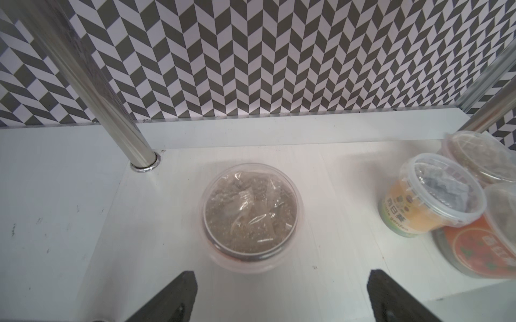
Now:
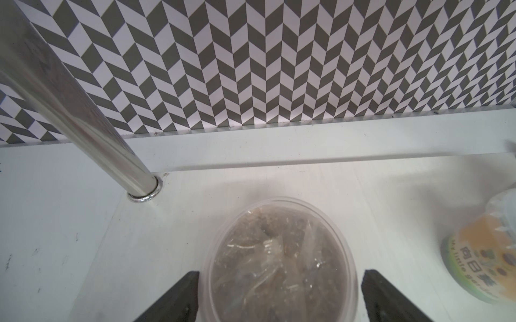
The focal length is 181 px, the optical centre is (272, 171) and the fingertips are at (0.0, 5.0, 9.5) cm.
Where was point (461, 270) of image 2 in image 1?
[387, 215]
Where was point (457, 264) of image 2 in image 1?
[385, 212]
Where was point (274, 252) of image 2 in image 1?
[249, 198]
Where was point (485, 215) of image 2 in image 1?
[399, 173]
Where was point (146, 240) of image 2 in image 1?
[150, 200]
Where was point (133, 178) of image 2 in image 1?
[138, 151]
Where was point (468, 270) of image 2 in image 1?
[391, 214]
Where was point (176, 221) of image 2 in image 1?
[174, 185]
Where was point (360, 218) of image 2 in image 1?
[322, 184]
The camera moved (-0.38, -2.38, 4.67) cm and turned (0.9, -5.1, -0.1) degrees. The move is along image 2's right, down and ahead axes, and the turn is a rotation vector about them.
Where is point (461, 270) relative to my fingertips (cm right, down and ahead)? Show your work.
In image 1: (387, 215)
Lens distortion: small
With the camera's turn undone = (387, 215) rotated by (-0.9, 5.1, 0.1) degrees = (412, 221)
Parallax in x = 412 - 461 = -49 px
Pixels from centre = 412 - 272 = 140 px
Depth = (focal length * move right - pixels from centre * move ahead) / parallax = (181 * (-0.38) - 140 * 4.67) / (-49) = (-68.78 - 653.8) / (-49) = -722.58 / (-49) = 14.7 cm
Right of the camera ≈ 15.4 cm
Down from the camera ≈ 7.4 cm
Offset = (right, down, depth) - fingertips = (15.4, 7.4, 14.7) - (0.0, 5.0, 9.5) = (15.4, 2.4, 5.2) cm
Between the fingers? no
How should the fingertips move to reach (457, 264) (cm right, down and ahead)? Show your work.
In image 1: (385, 212)
Lens distortion: small
With the camera's turn undone = (385, 212) rotated by (-0.9, 5.1, 0.1) degrees = (409, 218)
Parallax in x = 409 - 457 = -48 px
Pixels from centre = 409 - 272 = 137 px
Depth = (focal length * move right - pixels from centre * move ahead) / parallax = (181 * (-0.38) - 137 * 4.67) / (-48) = (-68.78 - 639.79) / (-48) = -708.57 / (-48) = 14.8 cm
Right of the camera ≈ 15.1 cm
Down from the camera ≈ 7.1 cm
Offset = (right, down, depth) - fingertips = (15.1, 7.1, 14.8) - (0.0, 5.0, 9.5) = (15.1, 2.1, 5.3) cm
Between the fingers? no
